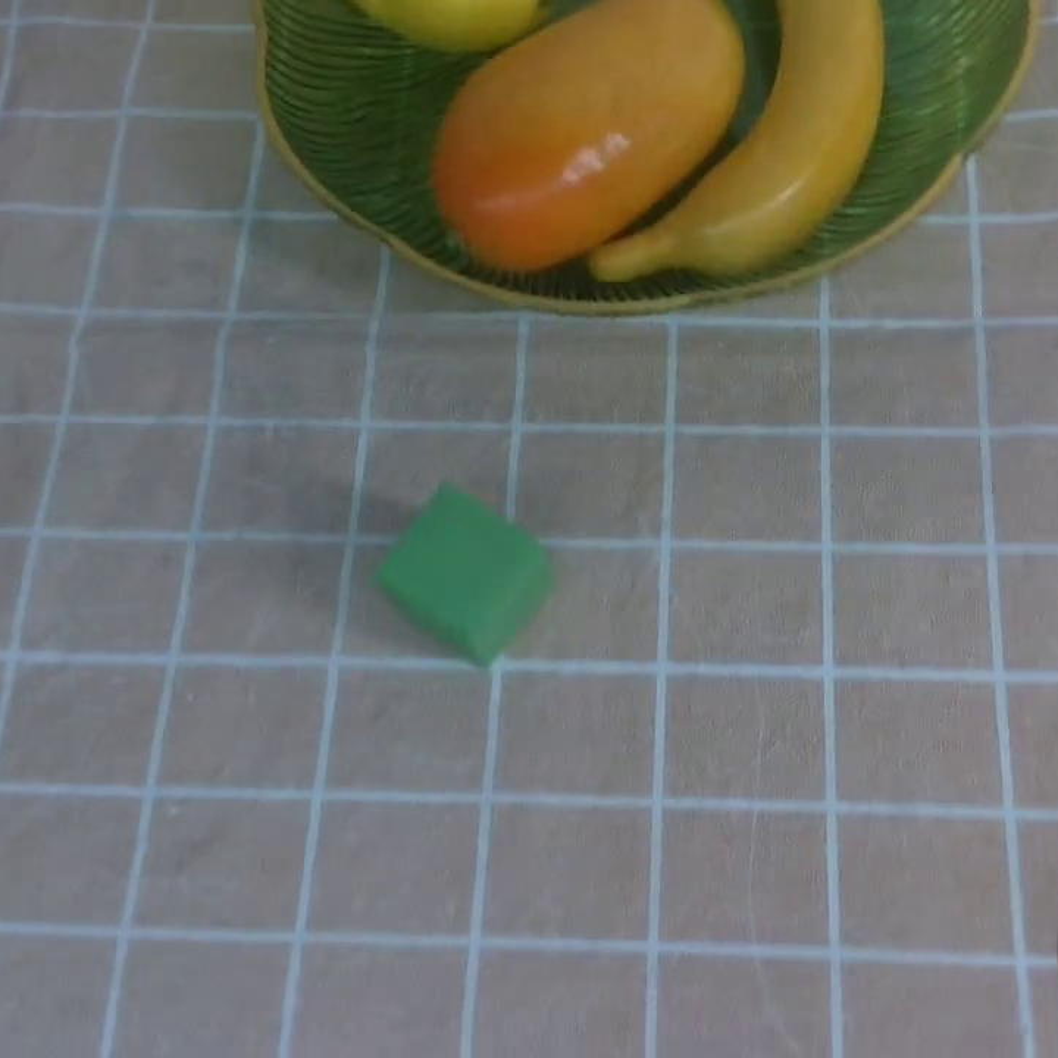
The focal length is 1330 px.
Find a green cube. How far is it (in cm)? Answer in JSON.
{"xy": [463, 575], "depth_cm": 36.1}
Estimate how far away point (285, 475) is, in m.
0.412
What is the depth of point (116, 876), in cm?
37.2
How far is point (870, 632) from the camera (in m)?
0.381
